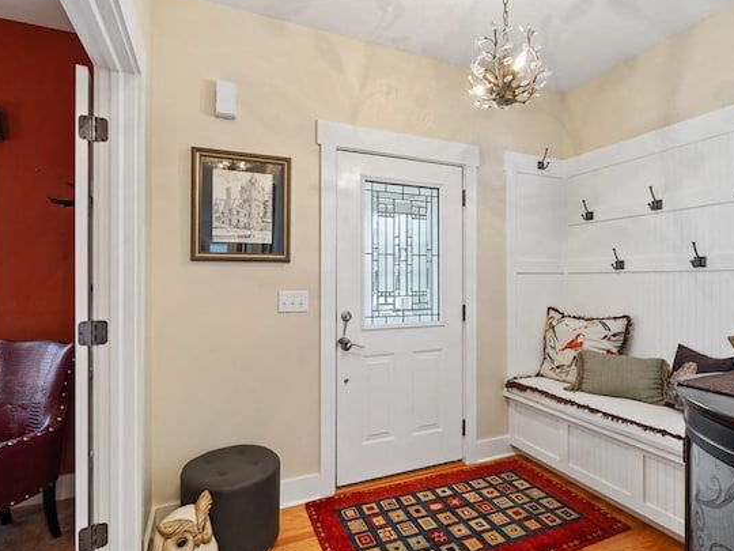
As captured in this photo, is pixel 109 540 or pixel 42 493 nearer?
pixel 109 540

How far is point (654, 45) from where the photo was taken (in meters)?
2.68

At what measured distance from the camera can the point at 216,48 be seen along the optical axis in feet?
7.78

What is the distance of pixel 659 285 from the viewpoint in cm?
261

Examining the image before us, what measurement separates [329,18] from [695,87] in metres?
2.13

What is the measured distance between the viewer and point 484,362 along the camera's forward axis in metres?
2.98

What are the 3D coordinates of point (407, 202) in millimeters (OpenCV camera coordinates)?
(260, -467, 2795)

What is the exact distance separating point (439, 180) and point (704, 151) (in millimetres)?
1493

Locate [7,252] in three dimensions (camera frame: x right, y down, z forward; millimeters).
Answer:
(-1908, -121, 2407)

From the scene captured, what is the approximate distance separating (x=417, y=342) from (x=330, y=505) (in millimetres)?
1067

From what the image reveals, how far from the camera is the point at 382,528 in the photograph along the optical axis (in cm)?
218

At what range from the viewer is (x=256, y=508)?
1.94 metres

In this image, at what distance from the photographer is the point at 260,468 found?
2.02m

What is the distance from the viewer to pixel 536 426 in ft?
9.23

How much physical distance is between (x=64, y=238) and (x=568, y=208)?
330cm

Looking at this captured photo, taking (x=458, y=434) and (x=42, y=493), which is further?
(x=458, y=434)

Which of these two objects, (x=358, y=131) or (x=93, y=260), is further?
(x=358, y=131)

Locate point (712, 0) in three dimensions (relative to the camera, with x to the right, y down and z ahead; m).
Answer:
(1.84, -1.46, 2.27)

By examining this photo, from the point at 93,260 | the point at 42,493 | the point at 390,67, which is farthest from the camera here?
the point at 390,67

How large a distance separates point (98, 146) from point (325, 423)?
1.77m

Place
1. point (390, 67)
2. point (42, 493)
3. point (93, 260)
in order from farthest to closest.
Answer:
point (390, 67) > point (42, 493) > point (93, 260)

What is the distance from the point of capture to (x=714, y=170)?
234 centimetres

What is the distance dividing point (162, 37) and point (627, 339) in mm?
3191
